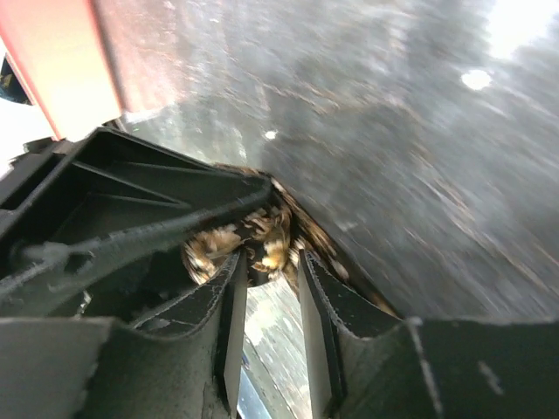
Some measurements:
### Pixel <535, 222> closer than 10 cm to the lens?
Yes.

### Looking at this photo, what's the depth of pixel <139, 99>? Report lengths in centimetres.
32.4 cm.

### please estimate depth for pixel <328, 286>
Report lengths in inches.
3.9 in.

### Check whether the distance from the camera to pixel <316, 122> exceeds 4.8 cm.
Yes.

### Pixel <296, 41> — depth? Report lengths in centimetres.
10.4 cm.

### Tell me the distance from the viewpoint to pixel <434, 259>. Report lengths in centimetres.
9.3 cm.

